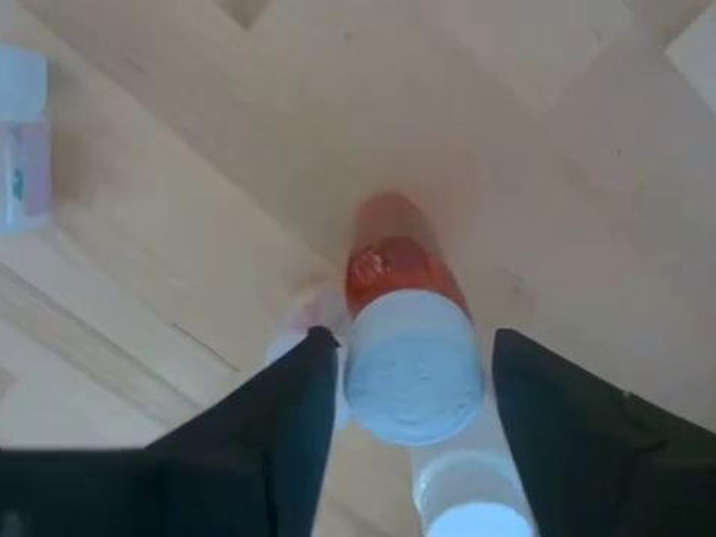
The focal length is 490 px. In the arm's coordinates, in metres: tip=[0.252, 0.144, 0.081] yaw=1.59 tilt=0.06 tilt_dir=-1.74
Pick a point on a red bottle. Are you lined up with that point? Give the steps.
Red bottle: at (402, 319)
Where the gripper would land: (417, 351)
Offset right in the picture ≈ -0.004 m
Offset up in the picture ≈ 0.006 m
Picture right, in the arm's axes = (cos(yaw), sin(yaw)) = (cos(1.59), sin(1.59)) = (-0.019, 1.000)
Picture up, in the arm's axes = (-sin(yaw), cos(yaw)) = (-1.000, -0.019)
Move = offset right · picture right + offset up · picture up = -0.004 · (-0.019, 1.000) + 0.006 · (-1.000, -0.019) = (-0.006, -0.004) m
Goal = tip + move = (0.252, 0.144) + (-0.006, -0.004) = (0.246, 0.140) m
Length of the move = √((-0.006)² + (-0.004)²) = 0.007 m
Lined up (within 0.02 m)? 0.007 < 0.02, so yes
